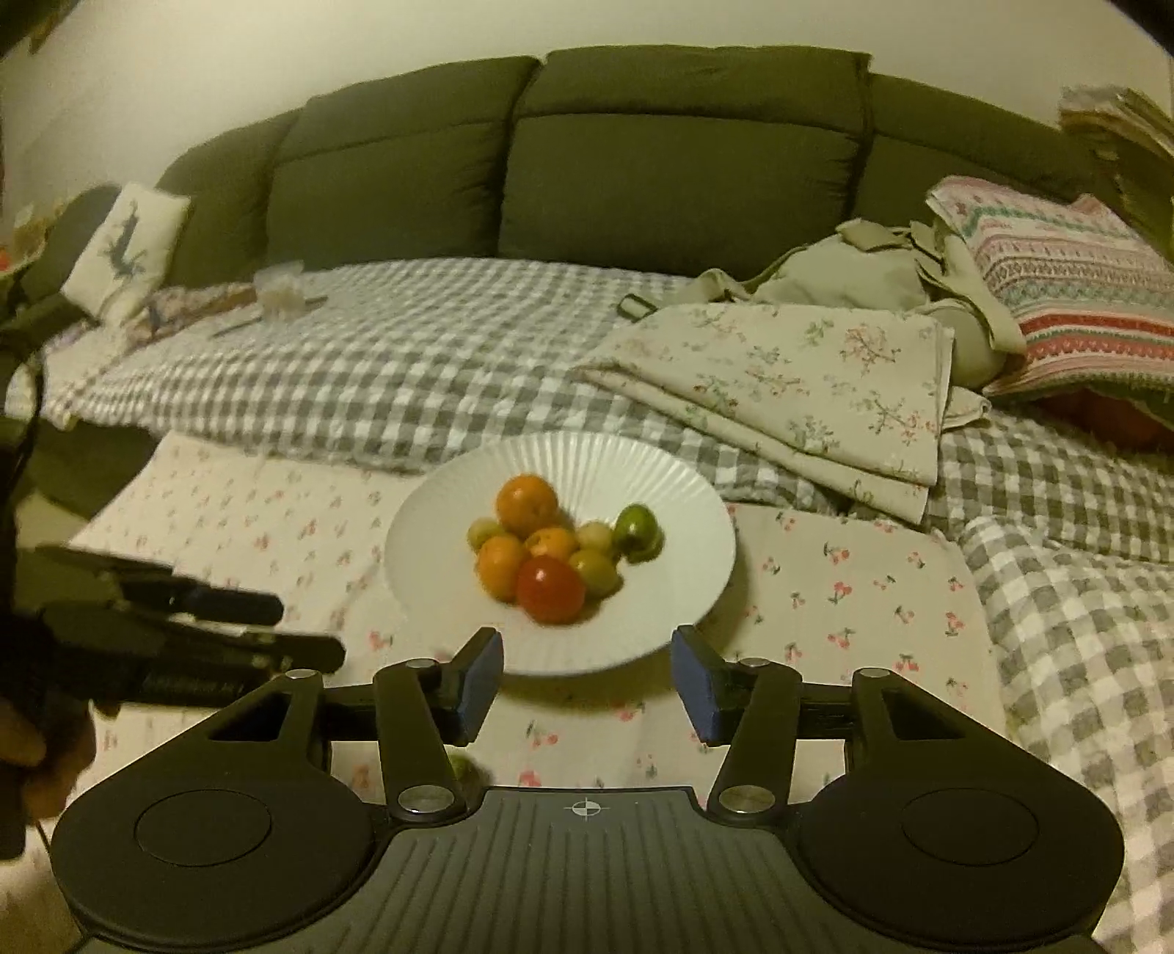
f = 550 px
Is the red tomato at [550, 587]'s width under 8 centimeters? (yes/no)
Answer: Yes
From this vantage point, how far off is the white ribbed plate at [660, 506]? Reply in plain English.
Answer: The white ribbed plate at [660, 506] lies at roughly 36.3 centimeters from the camera.
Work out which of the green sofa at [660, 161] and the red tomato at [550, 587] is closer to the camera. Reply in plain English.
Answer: Between the green sofa at [660, 161] and the red tomato at [550, 587], the one that comes first in depth is the red tomato.
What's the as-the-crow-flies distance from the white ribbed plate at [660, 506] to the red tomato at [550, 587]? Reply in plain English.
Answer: The 3D distance between the white ribbed plate at [660, 506] and the red tomato at [550, 587] comes to 10.7 centimeters.
